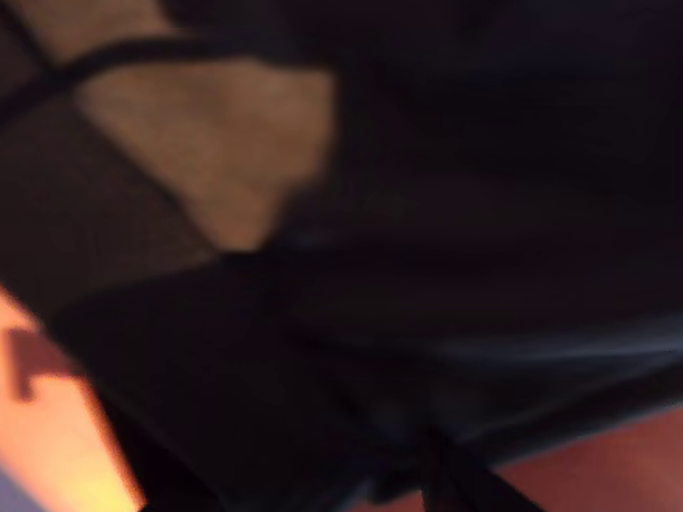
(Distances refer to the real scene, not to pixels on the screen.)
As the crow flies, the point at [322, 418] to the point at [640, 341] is 0.059 m.
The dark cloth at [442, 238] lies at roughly 0.120 m from the camera.
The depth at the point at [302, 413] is 0.136 m.
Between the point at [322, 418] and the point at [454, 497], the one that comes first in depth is the point at [454, 497].
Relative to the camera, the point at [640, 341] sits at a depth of 0.116 m.
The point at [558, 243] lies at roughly 0.117 m from the camera.
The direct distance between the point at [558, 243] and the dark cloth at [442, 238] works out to 0.019 m.
